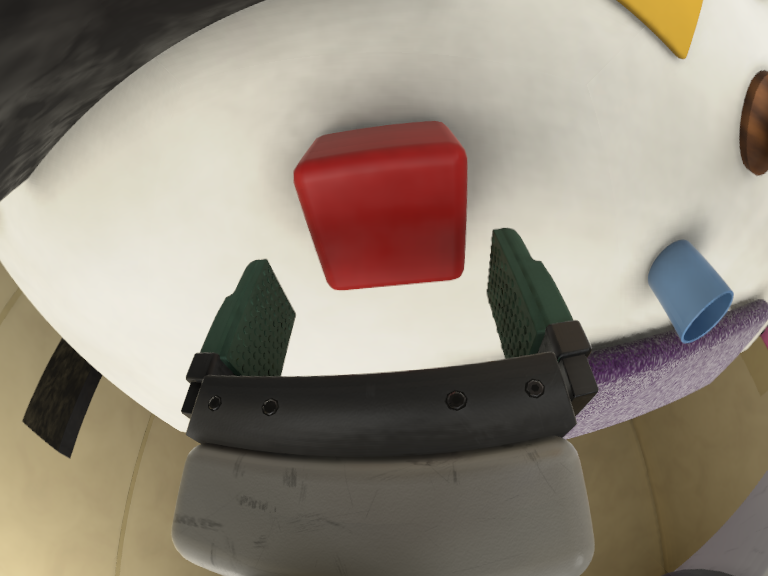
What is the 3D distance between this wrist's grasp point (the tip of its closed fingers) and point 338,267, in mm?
27

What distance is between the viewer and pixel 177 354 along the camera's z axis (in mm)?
319

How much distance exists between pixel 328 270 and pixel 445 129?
90 mm

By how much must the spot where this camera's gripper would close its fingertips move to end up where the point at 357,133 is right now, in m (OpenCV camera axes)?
(-0.012, -0.071, 0.003)

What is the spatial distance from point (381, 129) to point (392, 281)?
7.7 cm

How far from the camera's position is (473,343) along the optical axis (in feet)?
0.94

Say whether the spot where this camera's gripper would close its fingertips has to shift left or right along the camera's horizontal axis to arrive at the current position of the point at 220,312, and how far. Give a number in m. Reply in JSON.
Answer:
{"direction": "left", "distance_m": 0.061}

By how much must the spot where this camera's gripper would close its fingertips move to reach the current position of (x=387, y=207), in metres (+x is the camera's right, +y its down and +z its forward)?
(0.002, -0.029, -0.008)

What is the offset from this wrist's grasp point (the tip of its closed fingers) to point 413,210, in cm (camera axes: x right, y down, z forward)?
(1.4, -2.8, -0.7)

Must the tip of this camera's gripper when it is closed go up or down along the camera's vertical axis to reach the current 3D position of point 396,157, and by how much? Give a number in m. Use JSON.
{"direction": "up", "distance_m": 0.046}

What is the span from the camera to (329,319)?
26.0 cm

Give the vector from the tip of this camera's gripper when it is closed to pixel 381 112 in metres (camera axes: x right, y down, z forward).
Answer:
(0.000, -0.089, 0.010)

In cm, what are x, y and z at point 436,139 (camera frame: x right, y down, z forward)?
(2.2, -6.1, 11.2)

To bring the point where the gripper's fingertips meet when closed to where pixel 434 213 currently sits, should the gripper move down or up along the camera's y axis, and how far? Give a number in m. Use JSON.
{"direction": "up", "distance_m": 0.027}

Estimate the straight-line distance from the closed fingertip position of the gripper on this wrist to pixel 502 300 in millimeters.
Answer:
53

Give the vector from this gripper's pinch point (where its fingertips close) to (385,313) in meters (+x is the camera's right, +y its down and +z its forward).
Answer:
(0.002, 0.027, 0.123)

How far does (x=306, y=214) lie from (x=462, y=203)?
6.8 cm

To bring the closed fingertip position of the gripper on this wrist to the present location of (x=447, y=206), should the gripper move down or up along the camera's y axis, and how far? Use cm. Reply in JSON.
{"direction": "up", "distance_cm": 2.9}

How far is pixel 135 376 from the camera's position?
0.39 m

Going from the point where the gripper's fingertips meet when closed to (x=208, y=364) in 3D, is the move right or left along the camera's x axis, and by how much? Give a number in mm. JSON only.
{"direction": "left", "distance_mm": 56}
